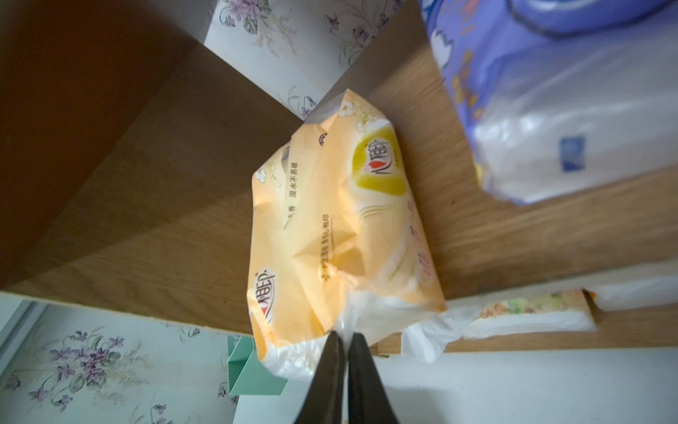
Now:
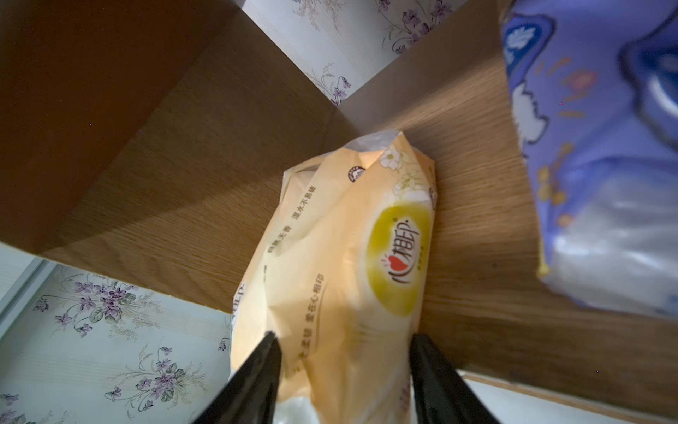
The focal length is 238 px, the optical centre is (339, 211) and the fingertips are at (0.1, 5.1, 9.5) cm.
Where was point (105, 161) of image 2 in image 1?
[70, 189]
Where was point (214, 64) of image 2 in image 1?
[178, 92]
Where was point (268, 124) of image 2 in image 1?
[238, 141]
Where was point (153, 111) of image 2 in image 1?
[119, 140]
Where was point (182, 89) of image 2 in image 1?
[147, 117]
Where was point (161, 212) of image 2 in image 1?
[135, 234]
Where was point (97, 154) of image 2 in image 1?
[61, 182]
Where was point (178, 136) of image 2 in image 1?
[147, 160]
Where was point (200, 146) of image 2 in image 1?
[171, 168]
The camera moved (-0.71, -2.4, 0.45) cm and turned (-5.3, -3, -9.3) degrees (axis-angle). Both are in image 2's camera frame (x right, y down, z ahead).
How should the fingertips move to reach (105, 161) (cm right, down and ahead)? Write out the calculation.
Same point in image 1: (70, 189)
Lens distortion: small, but non-square pixels can throw off triangulation
Depth ~ 15.5 cm
Right of the camera ~ -15.3 cm
Down from the camera ~ -3.0 cm
From the fingertips = (right, down, depth) - fingertips = (-15.3, -3.0, 15.5) - (0.1, 5.1, 9.5) = (-15.4, -8.1, 6.0) cm
Between the fingers? no
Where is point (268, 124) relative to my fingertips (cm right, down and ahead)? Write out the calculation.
Same point in image 1: (238, 141)
Lens distortion: small
With the camera's turn undone = (238, 141) rotated by (5.3, 3, 9.3) degrees = (264, 103)
Shift in y = 103 - 124 = -21 px
Pixels from centre = 103 - 211 = -108 px
Depth = (focal length * move down - pixels from centre * move ahead) / shift = (238 * (-2.4) - (-108) * 0.45) / (-21) = (-571.2 - (-48.6)) / (-21) = -522.6 / (-21) = 24.9 cm
Right of the camera ~ -7.4 cm
Down from the camera ~ -8.5 cm
From the fingertips = (right, down, depth) - fingertips = (-7.4, -8.5, 24.9) - (0.1, 5.1, 9.5) = (-7.5, -13.6, 15.4) cm
Between the fingers? no
